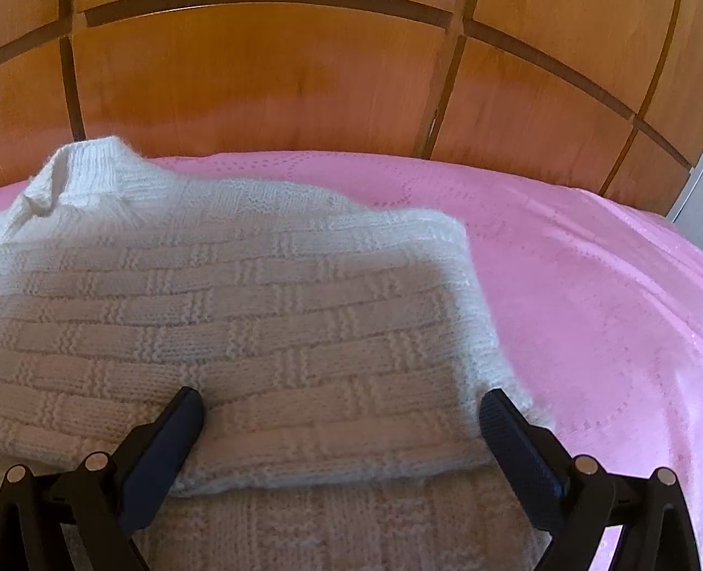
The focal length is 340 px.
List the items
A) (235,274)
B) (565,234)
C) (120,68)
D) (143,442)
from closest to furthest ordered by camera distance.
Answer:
(143,442), (235,274), (120,68), (565,234)

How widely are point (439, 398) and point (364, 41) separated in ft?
1.060

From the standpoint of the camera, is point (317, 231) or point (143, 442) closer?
point (143, 442)

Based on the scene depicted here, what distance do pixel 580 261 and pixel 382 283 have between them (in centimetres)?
24.2

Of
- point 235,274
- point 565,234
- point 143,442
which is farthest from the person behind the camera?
point 565,234

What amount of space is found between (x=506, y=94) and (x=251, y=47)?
28.8cm

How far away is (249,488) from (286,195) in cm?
16.6

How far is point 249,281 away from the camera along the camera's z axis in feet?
0.491

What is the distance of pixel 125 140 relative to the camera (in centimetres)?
28.1

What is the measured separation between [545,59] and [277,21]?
302 millimetres

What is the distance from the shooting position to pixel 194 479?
0.084m

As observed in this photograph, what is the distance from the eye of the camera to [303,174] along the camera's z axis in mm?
293

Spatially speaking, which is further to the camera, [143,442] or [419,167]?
[419,167]

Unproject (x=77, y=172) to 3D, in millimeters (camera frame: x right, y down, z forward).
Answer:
(-203, -89, 182)

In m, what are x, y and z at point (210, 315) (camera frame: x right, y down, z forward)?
(-0.060, 0.012, 0.135)

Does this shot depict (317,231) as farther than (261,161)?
No

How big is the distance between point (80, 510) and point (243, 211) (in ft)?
0.570

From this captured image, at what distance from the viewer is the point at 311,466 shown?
0.301ft

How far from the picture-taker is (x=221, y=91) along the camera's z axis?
282 millimetres

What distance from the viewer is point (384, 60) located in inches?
11.49

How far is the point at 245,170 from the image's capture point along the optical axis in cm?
28.3

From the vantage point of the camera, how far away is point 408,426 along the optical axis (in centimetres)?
10.5

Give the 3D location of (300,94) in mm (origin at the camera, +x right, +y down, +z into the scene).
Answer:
(-50, -196, 306)
